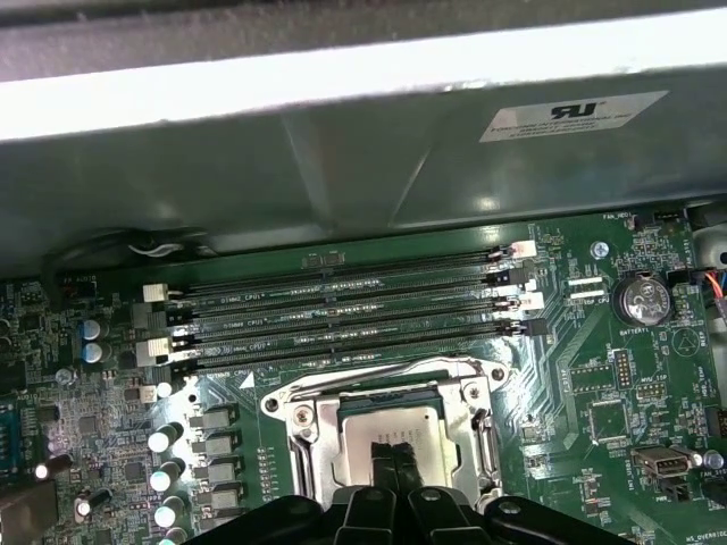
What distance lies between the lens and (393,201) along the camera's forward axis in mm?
142

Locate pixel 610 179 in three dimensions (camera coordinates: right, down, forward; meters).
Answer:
(0.080, -0.032, 0.144)

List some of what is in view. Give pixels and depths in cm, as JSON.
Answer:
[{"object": "cpu", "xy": [400, 436], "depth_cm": 17.9}, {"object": "coin battery", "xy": [638, 300], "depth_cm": 18.7}]

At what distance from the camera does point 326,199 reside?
132 millimetres

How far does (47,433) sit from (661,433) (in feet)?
0.839

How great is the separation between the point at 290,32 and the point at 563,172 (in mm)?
109

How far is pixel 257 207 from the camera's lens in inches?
5.33

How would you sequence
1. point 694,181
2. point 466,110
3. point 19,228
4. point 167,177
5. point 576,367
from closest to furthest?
1. point 466,110
2. point 167,177
3. point 19,228
4. point 694,181
5. point 576,367

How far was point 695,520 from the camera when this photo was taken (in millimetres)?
188

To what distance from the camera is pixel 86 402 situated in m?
0.181

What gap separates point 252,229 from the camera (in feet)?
0.548

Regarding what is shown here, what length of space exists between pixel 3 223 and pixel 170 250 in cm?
5.9

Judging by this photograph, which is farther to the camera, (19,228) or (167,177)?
(19,228)

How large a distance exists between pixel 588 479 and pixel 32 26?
0.723ft

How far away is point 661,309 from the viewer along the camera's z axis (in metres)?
0.187

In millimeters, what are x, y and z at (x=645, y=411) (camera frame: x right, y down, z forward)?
(121, 57, 190)

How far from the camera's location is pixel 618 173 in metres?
0.136

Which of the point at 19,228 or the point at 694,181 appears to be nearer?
the point at 19,228
